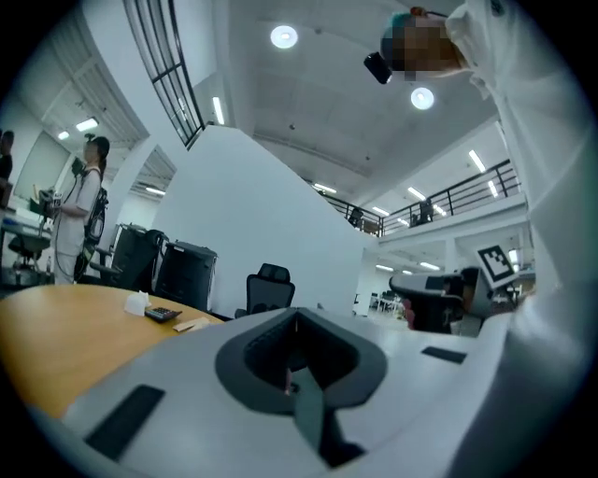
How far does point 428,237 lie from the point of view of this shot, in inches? ~106.3 inches.
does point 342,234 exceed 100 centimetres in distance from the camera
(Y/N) Y.
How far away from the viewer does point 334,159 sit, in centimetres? ~547.7 centimetres.
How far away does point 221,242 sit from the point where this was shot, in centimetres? ~199.8 centimetres.
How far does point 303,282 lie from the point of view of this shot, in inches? ~86.9 inches.
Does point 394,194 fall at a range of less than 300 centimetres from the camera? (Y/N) N.
